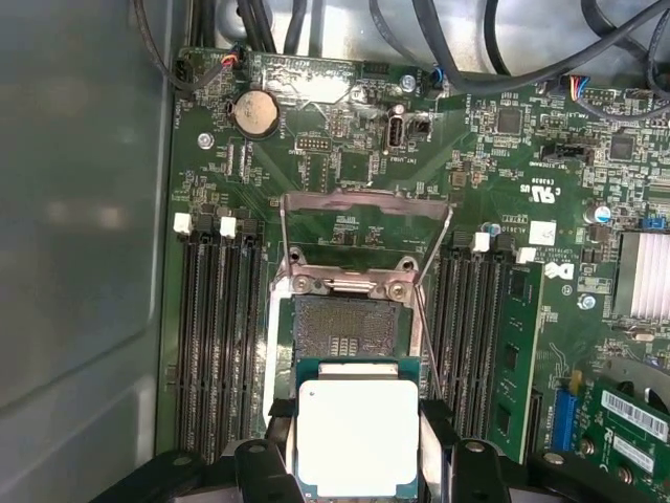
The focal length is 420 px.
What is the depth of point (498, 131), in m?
0.204
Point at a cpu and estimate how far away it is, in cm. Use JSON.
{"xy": [358, 430], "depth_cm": 14.2}
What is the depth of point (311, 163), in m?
0.202
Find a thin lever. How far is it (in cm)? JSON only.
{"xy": [432, 363], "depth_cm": 20.7}
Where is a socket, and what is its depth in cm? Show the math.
Position in the image: (344, 335)
Opposite edges: (293, 327), (398, 327)
Apparent size = 398 − 293 = 105 px
Real size ≈ 5.2 cm
Depth = focal length × real size / apparent size = 420 × 5.2 / 105 = 20.8 cm
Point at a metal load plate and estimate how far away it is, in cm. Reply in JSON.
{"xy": [366, 224], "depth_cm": 20.5}
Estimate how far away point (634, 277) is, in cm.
19.7
